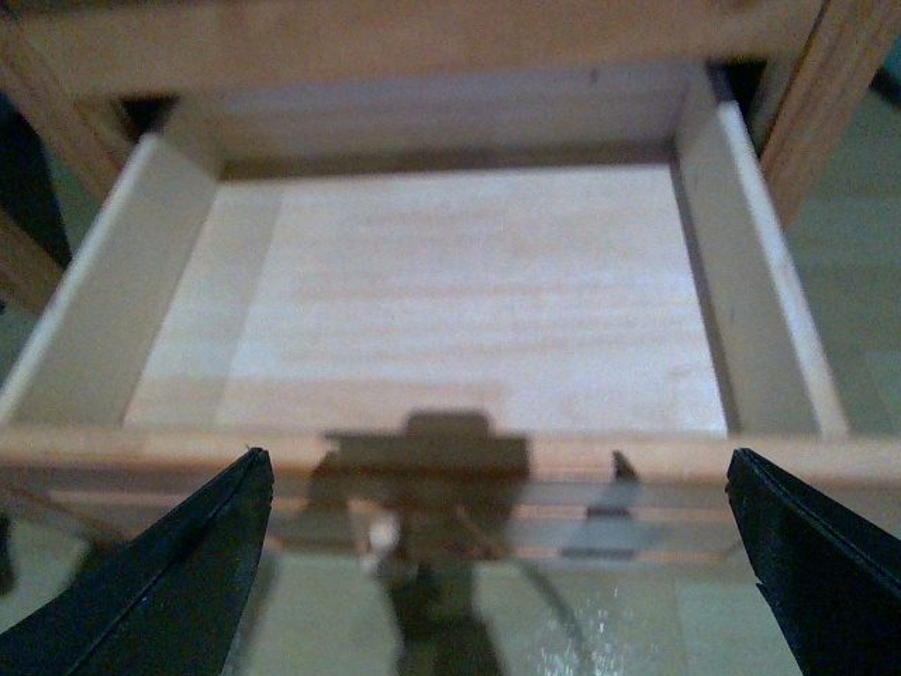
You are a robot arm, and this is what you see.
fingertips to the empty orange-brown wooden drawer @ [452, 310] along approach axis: 0.23 m
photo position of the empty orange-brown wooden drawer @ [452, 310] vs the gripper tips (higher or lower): higher
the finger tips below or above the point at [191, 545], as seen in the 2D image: above
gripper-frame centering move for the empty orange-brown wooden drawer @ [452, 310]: 0.01 m to the left, 0.08 m down
